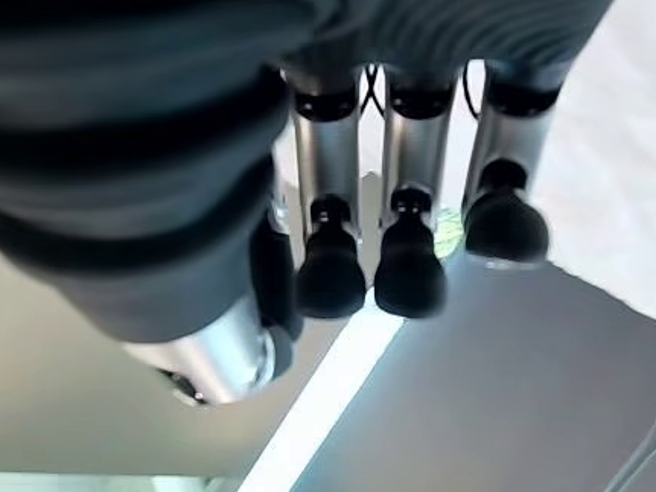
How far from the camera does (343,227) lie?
0.433ft

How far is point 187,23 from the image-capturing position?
1.89 inches

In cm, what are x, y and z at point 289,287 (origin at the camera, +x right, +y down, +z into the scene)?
(-1.0, 1.1, 12.6)

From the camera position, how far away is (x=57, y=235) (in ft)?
0.203

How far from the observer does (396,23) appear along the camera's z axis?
0.078m

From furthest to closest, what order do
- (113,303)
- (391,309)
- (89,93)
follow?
(391,309), (113,303), (89,93)

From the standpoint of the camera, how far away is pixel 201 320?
78 mm

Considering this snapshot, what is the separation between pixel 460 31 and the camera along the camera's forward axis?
8.2 centimetres

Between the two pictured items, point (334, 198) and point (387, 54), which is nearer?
point (387, 54)

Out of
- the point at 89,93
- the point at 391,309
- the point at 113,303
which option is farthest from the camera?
the point at 391,309

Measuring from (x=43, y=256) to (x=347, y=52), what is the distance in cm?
5.8

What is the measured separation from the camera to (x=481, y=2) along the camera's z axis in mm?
75

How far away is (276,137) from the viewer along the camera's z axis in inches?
2.53

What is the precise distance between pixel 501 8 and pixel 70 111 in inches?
2.48

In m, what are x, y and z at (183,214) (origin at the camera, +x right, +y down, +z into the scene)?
(-0.018, -0.004, 0.061)

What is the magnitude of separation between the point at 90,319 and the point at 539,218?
107 millimetres

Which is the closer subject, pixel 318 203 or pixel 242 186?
pixel 242 186

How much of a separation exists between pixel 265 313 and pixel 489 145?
72 mm

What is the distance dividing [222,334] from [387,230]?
0.217ft

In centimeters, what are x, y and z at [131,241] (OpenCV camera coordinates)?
(-2.5, 0.0, 6.3)

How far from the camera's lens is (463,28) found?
81 mm

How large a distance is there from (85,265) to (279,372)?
2.35 inches
